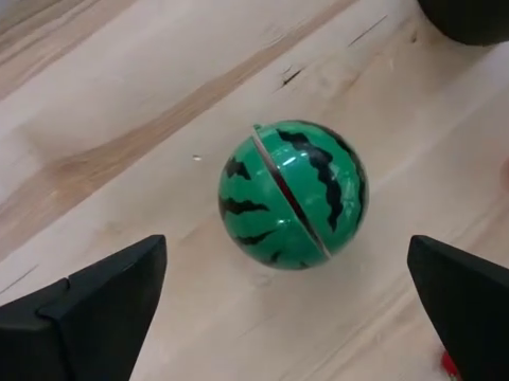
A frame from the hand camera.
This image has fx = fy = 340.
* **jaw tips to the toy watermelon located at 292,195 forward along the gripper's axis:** 16 mm
